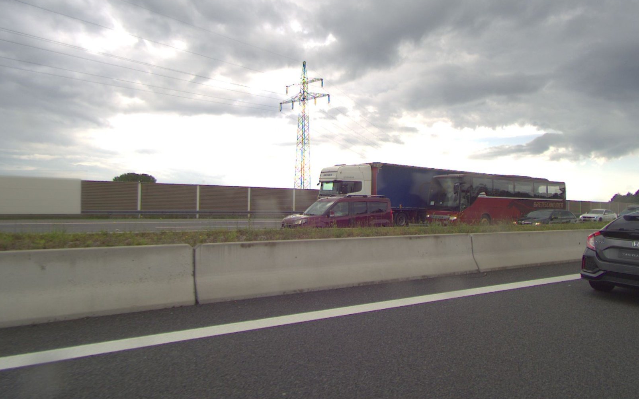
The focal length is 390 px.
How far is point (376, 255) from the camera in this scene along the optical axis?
24.0 feet

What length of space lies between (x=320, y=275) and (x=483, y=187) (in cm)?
2125

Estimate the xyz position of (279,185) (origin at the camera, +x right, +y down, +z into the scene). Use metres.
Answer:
(-4.09, -1.42, 40.31)

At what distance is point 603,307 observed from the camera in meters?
4.86

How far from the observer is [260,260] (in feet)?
19.9

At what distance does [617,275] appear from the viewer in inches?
187

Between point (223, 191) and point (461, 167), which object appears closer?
point (461, 167)

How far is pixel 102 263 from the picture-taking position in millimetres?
4970

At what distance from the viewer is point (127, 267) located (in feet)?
16.7

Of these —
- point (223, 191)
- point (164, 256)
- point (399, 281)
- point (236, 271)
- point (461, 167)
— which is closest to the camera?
point (164, 256)

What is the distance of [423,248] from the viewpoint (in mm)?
7969

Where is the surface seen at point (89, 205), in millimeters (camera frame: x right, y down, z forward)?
(-18639, 476, 31434)

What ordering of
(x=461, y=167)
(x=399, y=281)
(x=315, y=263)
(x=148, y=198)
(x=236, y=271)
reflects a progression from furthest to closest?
(x=148, y=198) → (x=461, y=167) → (x=399, y=281) → (x=315, y=263) → (x=236, y=271)

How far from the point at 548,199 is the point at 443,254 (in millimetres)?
24143

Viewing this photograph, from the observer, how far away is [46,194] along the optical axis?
29889 millimetres

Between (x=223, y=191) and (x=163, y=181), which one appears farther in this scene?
(x=223, y=191)

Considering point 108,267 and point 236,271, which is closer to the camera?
point 108,267

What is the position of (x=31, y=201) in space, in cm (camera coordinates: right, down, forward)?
(-2193, 15, 2945)

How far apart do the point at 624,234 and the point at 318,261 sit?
4182mm

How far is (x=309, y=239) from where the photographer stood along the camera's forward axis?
6.60 metres

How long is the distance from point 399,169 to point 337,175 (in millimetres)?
4475

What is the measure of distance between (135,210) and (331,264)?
2897cm

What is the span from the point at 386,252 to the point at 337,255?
109cm
